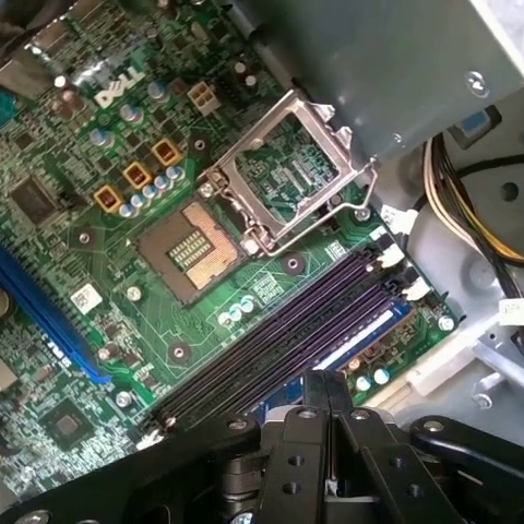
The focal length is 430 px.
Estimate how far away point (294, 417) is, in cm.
11.5
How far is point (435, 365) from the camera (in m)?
0.23
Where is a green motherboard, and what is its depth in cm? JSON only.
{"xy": [58, 185], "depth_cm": 21.5}
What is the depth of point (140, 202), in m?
0.21
